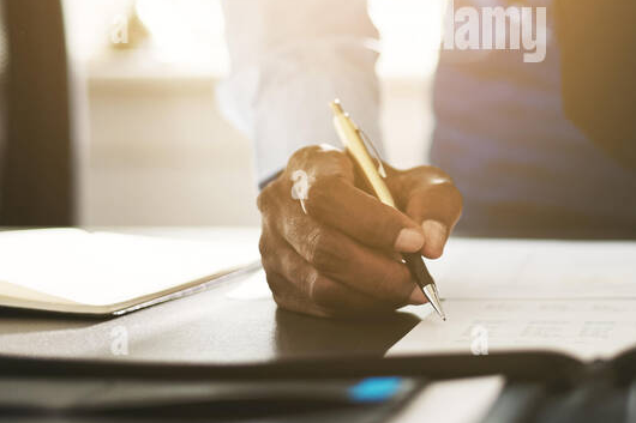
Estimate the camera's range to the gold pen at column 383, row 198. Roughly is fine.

54 cm

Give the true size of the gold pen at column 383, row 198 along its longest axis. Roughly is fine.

12 cm

